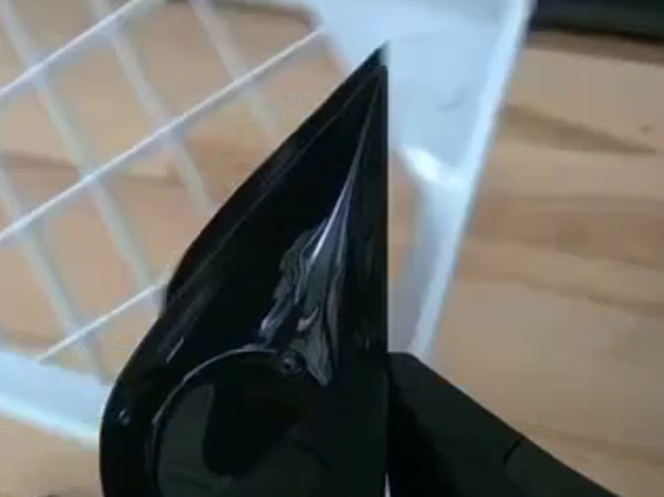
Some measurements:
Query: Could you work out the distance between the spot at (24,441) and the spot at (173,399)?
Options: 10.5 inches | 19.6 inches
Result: 10.5 inches
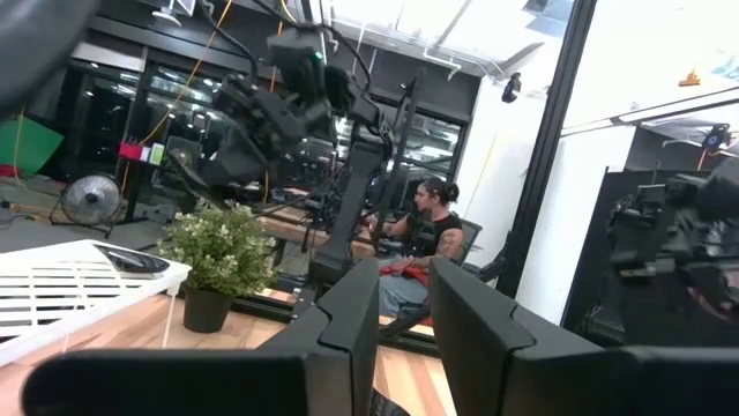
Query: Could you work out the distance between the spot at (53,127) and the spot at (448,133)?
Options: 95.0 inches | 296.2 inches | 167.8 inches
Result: 167.8 inches
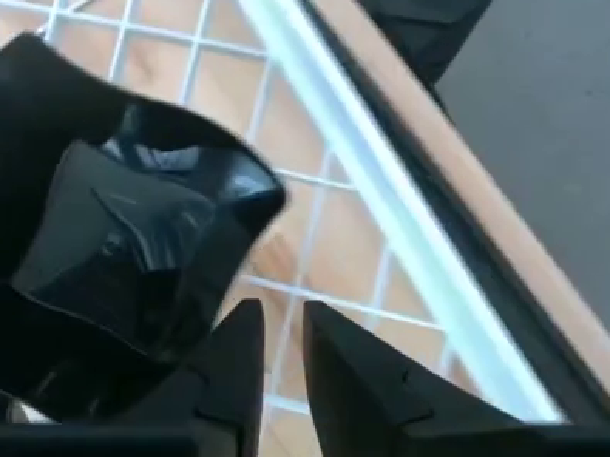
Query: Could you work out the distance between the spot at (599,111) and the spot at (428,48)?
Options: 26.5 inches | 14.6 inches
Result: 26.5 inches
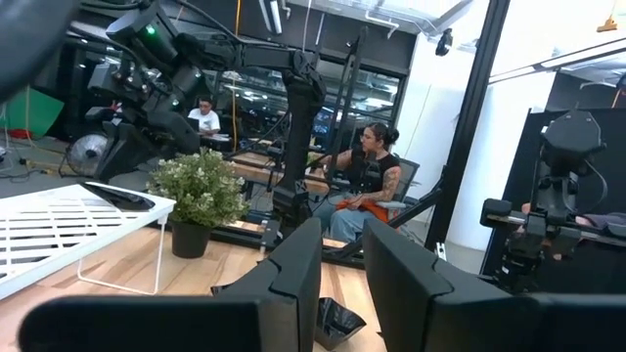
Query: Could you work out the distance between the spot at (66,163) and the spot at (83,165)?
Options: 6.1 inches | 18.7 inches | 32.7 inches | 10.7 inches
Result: 10.7 inches
